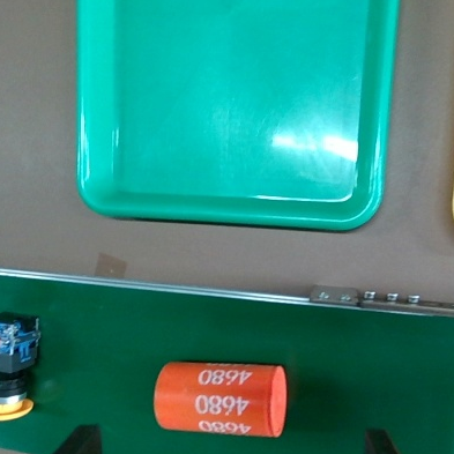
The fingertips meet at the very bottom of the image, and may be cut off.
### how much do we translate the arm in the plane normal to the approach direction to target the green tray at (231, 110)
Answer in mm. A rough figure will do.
left by 16mm, up by 172mm

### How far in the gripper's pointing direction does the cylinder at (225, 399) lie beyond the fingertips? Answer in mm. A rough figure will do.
118mm

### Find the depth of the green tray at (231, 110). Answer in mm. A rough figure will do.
366mm

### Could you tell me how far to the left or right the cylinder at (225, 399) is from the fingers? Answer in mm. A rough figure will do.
left by 14mm

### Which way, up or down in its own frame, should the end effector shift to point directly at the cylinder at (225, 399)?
down

